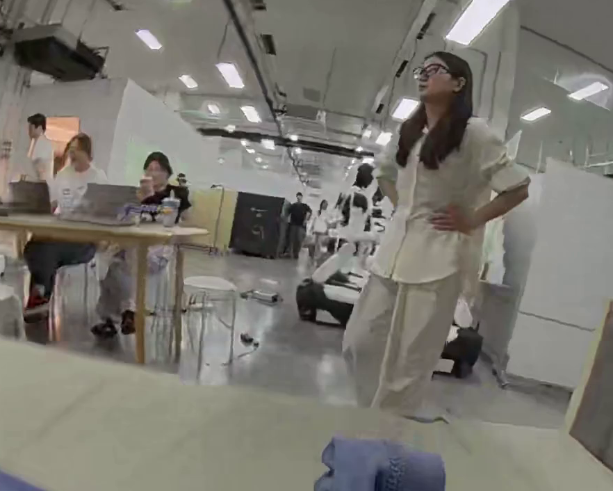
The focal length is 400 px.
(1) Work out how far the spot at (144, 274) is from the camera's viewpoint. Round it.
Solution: Estimated at 169cm.
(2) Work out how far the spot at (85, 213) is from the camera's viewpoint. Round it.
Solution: Estimated at 196cm.
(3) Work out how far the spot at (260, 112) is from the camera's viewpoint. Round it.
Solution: Estimated at 811cm.
